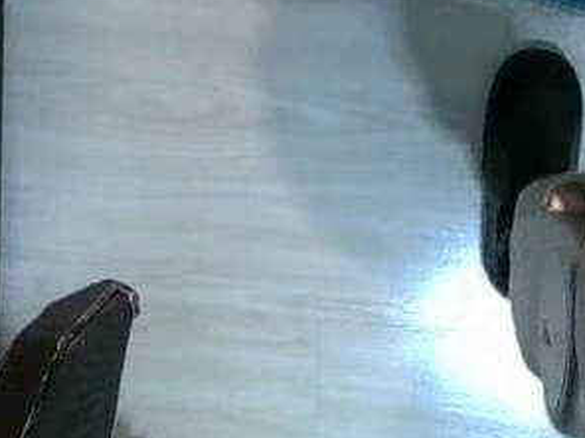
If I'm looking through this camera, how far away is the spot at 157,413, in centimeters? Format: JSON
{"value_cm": 67.3}
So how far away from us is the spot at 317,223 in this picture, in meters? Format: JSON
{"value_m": 0.619}
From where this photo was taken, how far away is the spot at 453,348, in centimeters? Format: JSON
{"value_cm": 62.8}
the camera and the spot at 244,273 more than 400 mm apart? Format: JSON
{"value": true}
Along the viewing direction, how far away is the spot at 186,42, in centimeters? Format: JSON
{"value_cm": 59.8}
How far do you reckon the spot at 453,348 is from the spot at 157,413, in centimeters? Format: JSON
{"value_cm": 24.5}
